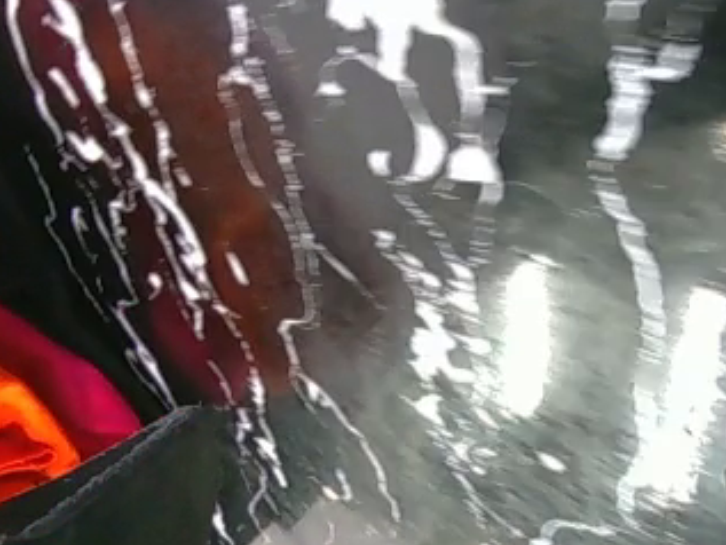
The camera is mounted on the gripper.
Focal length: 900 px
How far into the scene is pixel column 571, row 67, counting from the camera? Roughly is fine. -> around 13 cm
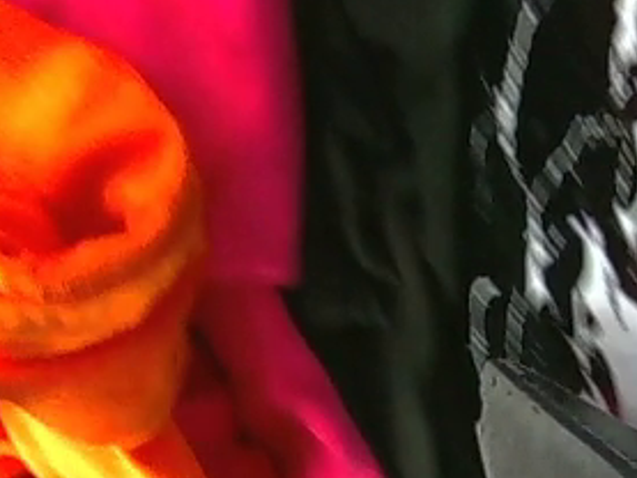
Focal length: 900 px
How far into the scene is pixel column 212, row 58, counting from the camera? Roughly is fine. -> around 14 cm
